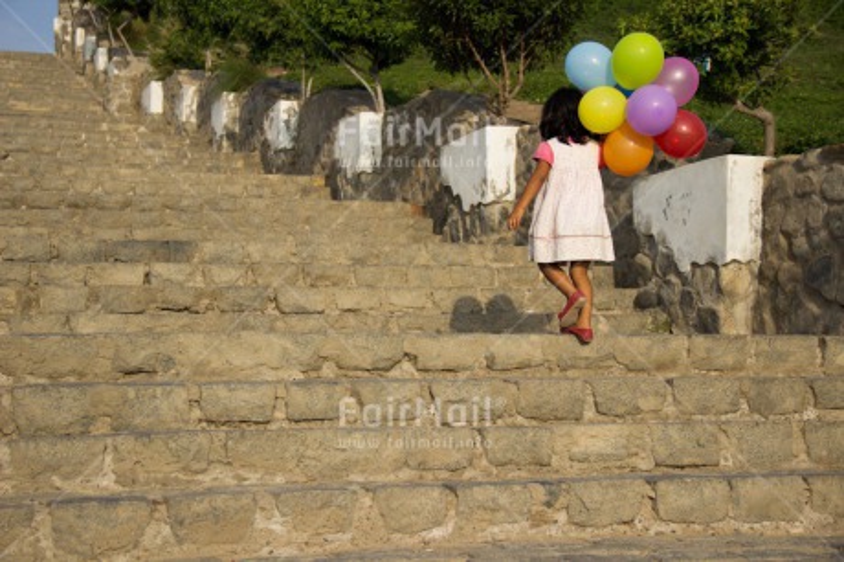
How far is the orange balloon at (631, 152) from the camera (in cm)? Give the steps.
Edge pixels: (604, 139), (648, 165)
Real span ≈ 27.9 cm
Apparent span = √((648 − 604)² + (165 − 139)²) = 51 px
Focal length ≈ 950 px
Distance = focal length × real span ÷ apparent span = 950 × 27.9 ÷ 51 = 519.7 cm
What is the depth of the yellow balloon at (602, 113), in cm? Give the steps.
Edge pixels: (602, 85), (602, 135)
Real span ≈ 26.3 cm
Apparent span = 135 − 85 = 50 px
Distance = focal length × real span ÷ apparent span = 950 × 26.3 ÷ 50 = 499.7 cm
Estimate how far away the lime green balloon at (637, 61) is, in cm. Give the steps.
Edge pixels: (634, 32), (634, 90)
Real span ≈ 31.5 cm
Apparent span = 90 − 32 = 58 px
Distance = focal length × real span ÷ apparent span = 950 × 31.5 ÷ 58 = 515.9 cm
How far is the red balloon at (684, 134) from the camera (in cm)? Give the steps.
Edge pixels: (700, 117), (668, 156)
Real span ≈ 27.6 cm
Apparent span = √((700 − 668)² + (156 − 117)²) = 50 px
Distance = focal length × real span ÷ apparent span = 950 × 27.6 ÷ 50 = 524.4 cm
